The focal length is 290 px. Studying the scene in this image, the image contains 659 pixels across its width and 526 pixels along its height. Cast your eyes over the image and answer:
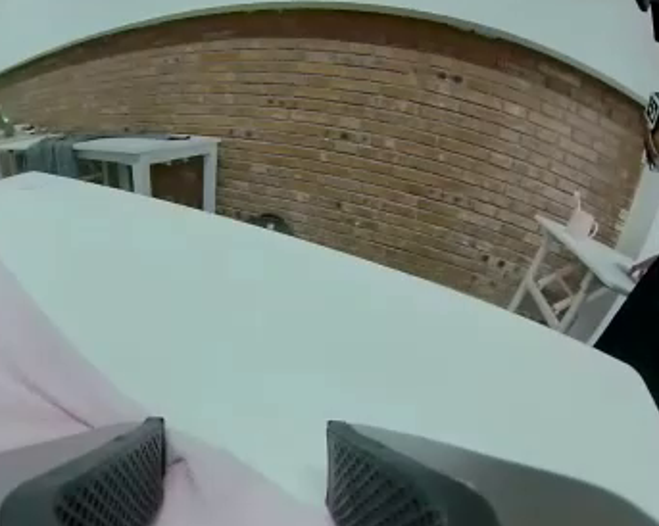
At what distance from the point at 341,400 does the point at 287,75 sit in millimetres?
1522

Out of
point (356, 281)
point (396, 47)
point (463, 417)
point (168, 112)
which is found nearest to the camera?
point (463, 417)

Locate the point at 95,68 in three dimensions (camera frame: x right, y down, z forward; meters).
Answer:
(-1.487, -1.416, 1.350)

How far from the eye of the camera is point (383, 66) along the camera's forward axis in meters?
1.22

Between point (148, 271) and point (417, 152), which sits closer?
point (148, 271)

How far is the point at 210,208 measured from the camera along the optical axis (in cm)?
152.7

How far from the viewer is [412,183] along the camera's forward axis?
55.61 inches

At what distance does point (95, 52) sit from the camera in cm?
130.0

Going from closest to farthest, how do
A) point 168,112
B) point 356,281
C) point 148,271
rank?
point 148,271 < point 356,281 < point 168,112

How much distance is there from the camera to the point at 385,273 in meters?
0.33

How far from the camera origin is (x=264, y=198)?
1581mm

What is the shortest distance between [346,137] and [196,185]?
90.9 centimetres

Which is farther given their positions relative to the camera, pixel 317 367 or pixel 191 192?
pixel 191 192

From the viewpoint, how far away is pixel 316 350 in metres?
0.20

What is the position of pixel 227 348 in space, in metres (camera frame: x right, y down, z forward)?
(-0.066, 0.058, 0.179)

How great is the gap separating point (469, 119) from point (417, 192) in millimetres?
407

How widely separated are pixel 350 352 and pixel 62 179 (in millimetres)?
678

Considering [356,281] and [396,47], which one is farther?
[396,47]

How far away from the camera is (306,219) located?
1.59 m

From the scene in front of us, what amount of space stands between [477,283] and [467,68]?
1.01 metres

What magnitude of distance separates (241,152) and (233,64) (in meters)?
0.47

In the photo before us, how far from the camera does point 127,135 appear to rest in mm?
1247

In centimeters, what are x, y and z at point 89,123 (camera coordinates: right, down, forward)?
(-167.1, -109.1, 152.7)
